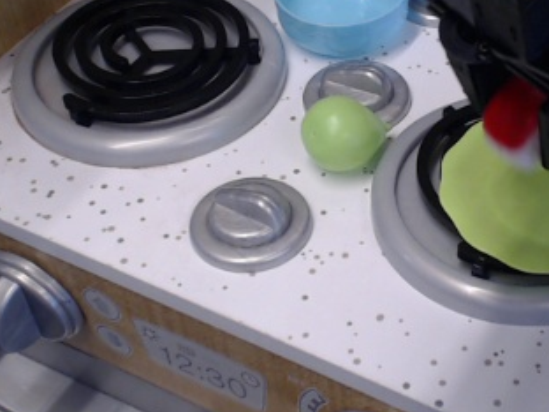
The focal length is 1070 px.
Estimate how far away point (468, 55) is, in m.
0.406
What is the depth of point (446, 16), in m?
0.398
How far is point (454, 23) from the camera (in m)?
0.396
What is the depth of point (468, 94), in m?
0.429
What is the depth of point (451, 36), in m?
0.396
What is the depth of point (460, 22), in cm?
39.6
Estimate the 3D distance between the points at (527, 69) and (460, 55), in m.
0.028
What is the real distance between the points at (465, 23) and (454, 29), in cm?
0.5
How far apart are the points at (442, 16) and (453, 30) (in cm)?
0.8
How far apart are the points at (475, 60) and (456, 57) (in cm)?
1.0
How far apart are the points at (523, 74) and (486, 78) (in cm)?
3.5
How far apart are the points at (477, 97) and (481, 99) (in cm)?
0.4
